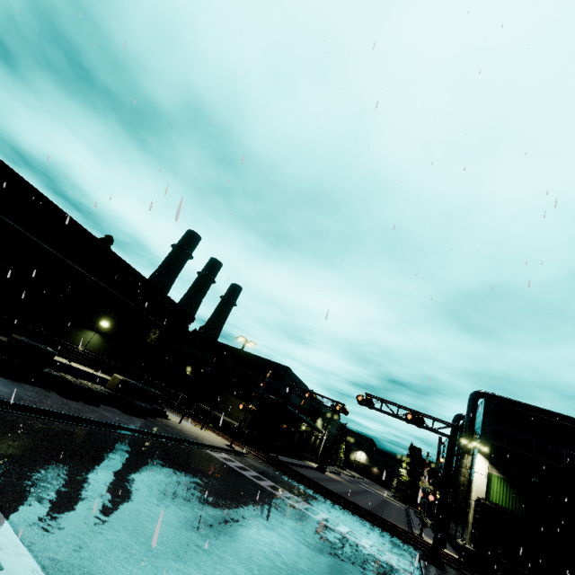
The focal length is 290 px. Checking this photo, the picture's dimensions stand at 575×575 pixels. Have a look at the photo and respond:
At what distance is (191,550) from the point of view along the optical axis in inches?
299

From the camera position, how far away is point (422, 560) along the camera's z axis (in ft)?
59.7

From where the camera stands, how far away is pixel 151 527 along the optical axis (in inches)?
304

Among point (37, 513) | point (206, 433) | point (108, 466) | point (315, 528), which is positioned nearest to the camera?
point (37, 513)

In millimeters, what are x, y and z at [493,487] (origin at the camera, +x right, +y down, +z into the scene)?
(19958, 19349, 27828)

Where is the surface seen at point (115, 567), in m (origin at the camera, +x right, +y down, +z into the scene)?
(-3.42, 5.57, 5.72)

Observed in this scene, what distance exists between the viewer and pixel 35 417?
11484 millimetres

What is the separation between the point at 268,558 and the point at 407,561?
1371cm

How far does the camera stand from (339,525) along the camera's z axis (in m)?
18.2

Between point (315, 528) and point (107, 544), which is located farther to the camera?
point (315, 528)

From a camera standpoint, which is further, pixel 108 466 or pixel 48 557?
pixel 108 466

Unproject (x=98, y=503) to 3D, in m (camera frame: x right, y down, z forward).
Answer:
(-5.03, 5.75, 7.65)

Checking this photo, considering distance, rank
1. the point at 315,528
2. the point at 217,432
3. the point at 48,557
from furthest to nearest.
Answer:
the point at 217,432 → the point at 315,528 → the point at 48,557

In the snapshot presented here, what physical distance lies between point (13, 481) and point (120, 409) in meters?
13.4

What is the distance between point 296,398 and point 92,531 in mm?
42455

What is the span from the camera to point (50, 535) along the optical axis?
18.8 ft

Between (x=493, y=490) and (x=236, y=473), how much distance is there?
25981 millimetres

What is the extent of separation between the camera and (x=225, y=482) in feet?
51.0

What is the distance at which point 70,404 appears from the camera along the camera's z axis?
14703 millimetres

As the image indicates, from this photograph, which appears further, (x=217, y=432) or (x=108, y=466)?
(x=217, y=432)

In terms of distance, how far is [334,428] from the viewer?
2859 inches

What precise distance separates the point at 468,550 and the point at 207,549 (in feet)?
85.0

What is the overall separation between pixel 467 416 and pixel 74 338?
3832 centimetres
